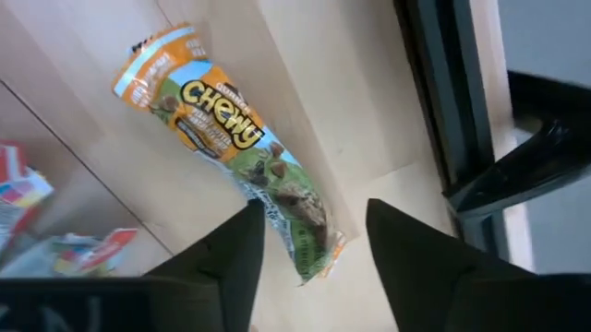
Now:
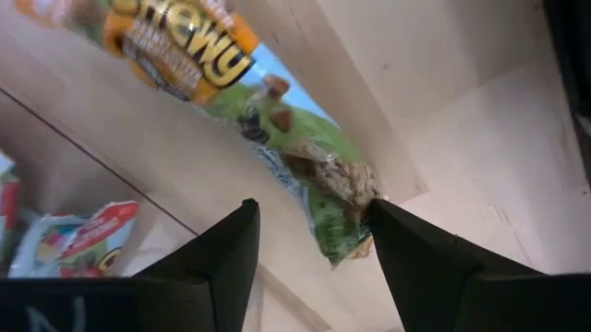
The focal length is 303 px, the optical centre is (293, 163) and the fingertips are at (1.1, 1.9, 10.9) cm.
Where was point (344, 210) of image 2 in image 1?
[315, 236]
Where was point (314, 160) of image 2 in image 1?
[298, 196]
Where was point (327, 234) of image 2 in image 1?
[303, 256]
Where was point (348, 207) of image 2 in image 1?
[319, 234]
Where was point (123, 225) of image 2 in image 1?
[121, 248]
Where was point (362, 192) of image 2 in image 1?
[328, 222]
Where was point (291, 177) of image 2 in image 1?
[278, 212]
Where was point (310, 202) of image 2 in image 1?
[292, 231]
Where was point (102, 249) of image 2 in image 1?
[104, 268]
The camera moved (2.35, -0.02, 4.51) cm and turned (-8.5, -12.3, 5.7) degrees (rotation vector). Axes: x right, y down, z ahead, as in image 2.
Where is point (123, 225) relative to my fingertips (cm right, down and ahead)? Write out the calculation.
In image 1: (121, 248)
Lens distortion: small
Corrected for the turn = (121, 248) rotated by (8.5, 12.3, -5.7) degrees = (208, 208)
Parallax in x = 208 - 123 = 85 px
Pixels from centre = 208 - 293 = -85 px
Depth = (focal length * move right - pixels from centre * move ahead) / parallax = (303 * 2.35 - (-85) * 4.51) / 85 = (712.05 - (-383.35)) / 85 = 1095.4 / 85 = 12.9 cm
Right of the camera = (x - centre x) * depth / focal length = (123 - 293) * 12.9 / 303 = -7.2 cm
Down from the camera = (y - centre y) * depth / focal length = (225 - 163) * 12.9 / 303 = 2.6 cm
From the fingertips = (right, down, depth) - fingertips = (-7.2, 2.6, 12.9) - (1.1, 1.9, 10.9) = (-8.3, 0.7, 2.0) cm
Is that point where the fingertips would close? no
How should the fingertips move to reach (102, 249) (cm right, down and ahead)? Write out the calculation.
In image 1: (104, 268)
Lens distortion: small
Corrected for the turn = (104, 268) rotated by (8.5, 12.3, -5.7) degrees = (198, 225)
Parallax in x = 198 - 102 = 96 px
Pixels from centre = 198 - 293 = -95 px
Depth = (focal length * move right - pixels from centre * move ahead) / parallax = (303 * 2.35 - (-95) * 4.51) / 96 = (712.05 - (-428.45)) / 96 = 1140.5 / 96 = 11.9 cm
Right of the camera = (x - centre x) * depth / focal length = (102 - 293) * 11.9 / 303 = -7.5 cm
Down from the camera = (y - centre y) * depth / focal length = (249 - 163) * 11.9 / 303 = 3.4 cm
From the fingertips = (right, down, depth) - fingertips = (-7.5, 3.4, 11.9) - (1.1, 1.9, 10.9) = (-8.6, 1.5, 1.0) cm
Is that point where the fingertips would close? no
